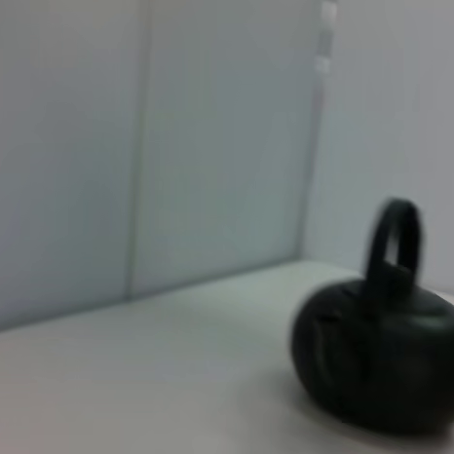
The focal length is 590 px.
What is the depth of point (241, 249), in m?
0.814
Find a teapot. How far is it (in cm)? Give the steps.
Position in the image: (380, 367)
Opposite edges: (378, 217), (378, 432)
Apparent span = 432 - 217 = 215 px
Physical span ≈ 14.7 cm
Depth = focal length × physical span / apparent span = 590 × 14.7 / 215 = 40.3 cm
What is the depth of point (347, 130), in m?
0.892
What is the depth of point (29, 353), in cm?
48.9
